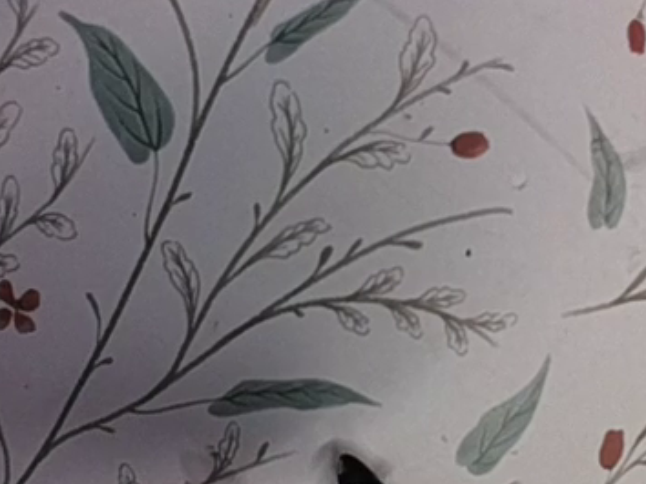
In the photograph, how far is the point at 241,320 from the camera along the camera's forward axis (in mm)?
126

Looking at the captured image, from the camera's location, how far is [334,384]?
0.424 feet

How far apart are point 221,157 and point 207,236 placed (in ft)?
0.052

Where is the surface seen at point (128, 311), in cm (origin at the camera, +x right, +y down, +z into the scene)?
(-4.0, 1.4, 12.3)

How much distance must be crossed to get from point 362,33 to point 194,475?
101mm

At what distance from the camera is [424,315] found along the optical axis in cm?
12.9

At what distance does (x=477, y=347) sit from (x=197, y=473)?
6.7 centimetres

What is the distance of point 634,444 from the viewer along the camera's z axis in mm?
139

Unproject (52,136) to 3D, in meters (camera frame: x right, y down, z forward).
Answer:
(-0.055, -0.021, 0.117)

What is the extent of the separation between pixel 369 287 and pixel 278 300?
1.9 cm

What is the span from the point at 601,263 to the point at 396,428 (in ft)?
0.193

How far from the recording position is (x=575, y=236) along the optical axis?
13.0 centimetres

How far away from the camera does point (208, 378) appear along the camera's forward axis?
0.416 ft

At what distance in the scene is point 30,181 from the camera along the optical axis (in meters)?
0.118

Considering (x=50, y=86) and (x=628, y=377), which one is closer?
(x=50, y=86)

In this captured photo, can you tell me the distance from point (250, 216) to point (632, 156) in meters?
0.086

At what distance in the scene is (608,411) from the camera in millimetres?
137

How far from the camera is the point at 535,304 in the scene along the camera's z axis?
0.131 metres

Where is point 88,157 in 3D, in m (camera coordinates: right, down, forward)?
(-0.047, -0.017, 0.118)
